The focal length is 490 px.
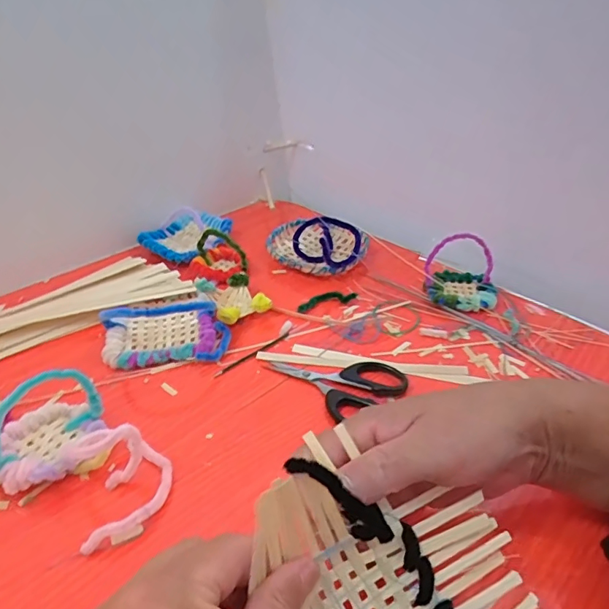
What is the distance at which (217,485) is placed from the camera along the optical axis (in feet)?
1.022

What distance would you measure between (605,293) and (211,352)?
0.331 meters

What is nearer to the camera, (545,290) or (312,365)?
(312,365)

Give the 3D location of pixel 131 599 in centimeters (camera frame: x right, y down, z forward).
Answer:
(-5.4, 9.2, 15.2)

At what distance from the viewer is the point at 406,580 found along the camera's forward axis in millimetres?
228

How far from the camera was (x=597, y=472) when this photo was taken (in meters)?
0.251

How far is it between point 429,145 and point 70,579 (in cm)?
55.4

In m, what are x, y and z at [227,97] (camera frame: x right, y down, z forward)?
(-0.103, -0.277, 0.652)

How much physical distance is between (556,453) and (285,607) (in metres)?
0.154

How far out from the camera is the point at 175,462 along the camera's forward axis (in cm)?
32.7

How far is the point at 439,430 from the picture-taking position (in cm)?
22.7

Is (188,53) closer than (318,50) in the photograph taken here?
No

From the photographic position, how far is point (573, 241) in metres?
0.385

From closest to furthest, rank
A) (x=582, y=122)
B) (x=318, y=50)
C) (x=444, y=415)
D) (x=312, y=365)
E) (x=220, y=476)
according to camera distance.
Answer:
1. (x=444, y=415)
2. (x=582, y=122)
3. (x=220, y=476)
4. (x=312, y=365)
5. (x=318, y=50)

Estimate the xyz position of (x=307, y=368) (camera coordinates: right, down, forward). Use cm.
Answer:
(0.2, 5.2, 39.8)

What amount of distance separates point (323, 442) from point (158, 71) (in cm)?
58.5

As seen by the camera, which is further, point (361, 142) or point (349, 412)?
point (361, 142)

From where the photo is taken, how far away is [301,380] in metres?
0.386

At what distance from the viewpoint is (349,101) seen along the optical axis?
57.4cm

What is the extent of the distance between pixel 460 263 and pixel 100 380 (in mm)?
399

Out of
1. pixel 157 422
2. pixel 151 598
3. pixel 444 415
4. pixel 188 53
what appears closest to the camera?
pixel 151 598

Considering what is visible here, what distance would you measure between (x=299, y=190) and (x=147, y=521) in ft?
1.685

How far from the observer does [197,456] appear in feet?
1.085
